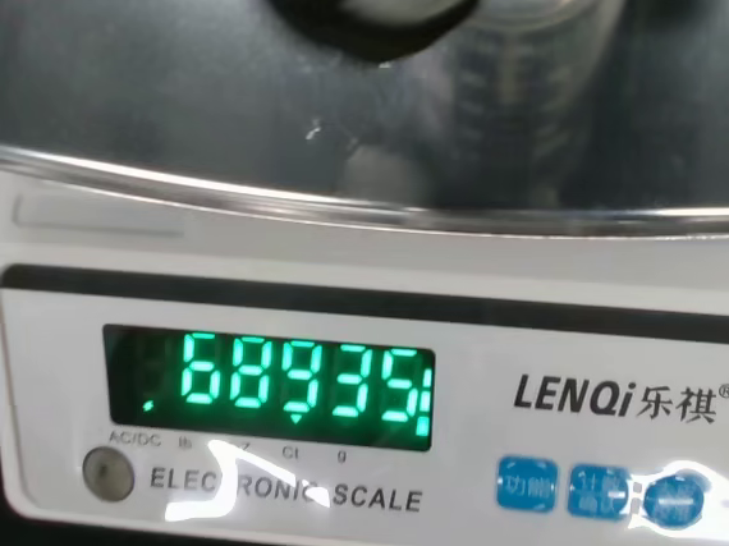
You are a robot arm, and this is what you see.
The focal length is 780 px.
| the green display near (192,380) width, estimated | 2.5cm. |
